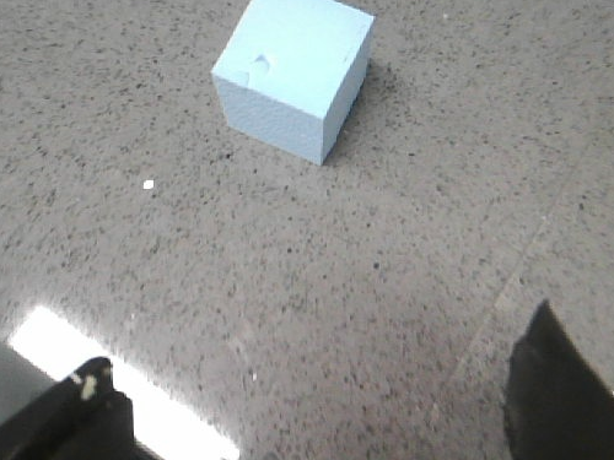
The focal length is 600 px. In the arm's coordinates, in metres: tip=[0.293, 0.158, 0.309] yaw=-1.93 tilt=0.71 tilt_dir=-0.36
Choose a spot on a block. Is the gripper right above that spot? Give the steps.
Block: at (289, 71)
Spot straight below the gripper: (319, 430)
Gap right in the image ≈ -0.009 m
Gap up in the image ≈ 0.159 m
Image right, in the arm's axes = (cos(yaw), sin(yaw)) = (cos(-1.93), sin(-1.93)) = (-0.352, -0.936)
Image up, in the arm's axes = (-sin(yaw), cos(yaw)) = (0.936, -0.352)
Move = gap right * image right + gap up * image up = -0.009 * (-0.352, -0.936) + 0.159 * (0.936, -0.352) = (0.152, -0.048) m
Target = tip + move = (0.293, 0.158) + (0.152, -0.048) = (0.445, 0.110) m
Length of the move = sqrt(0.152^2 + (-0.048)^2) = 0.159 m
Lined up (within 0.02 m)? 0.159 >= 0.02, so no
